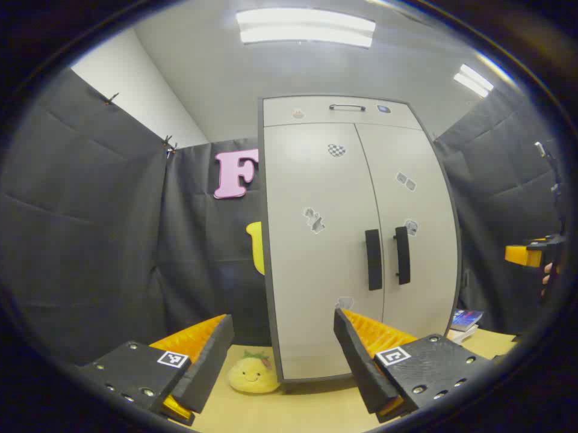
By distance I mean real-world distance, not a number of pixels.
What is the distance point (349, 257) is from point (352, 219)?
0.326 ft

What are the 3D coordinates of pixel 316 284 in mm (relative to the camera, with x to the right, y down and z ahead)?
(65, 174, 408)

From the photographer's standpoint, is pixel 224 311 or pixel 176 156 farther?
pixel 176 156

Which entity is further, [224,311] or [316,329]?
[224,311]

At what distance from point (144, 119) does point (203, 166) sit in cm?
94.9

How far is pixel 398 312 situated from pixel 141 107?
2194mm

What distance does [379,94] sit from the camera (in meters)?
1.708

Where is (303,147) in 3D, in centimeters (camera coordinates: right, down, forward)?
(3.9, -20.6, 47.6)

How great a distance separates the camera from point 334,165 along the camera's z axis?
460mm

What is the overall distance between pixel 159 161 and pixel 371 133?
1.172 meters

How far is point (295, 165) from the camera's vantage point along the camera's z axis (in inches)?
18.30

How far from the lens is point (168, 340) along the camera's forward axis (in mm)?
79

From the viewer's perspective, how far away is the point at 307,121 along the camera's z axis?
0.499 metres

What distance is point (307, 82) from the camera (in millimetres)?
1685

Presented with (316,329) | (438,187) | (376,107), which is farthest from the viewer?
(376,107)

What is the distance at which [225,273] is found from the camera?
2.905 ft

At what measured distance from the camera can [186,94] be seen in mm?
1621
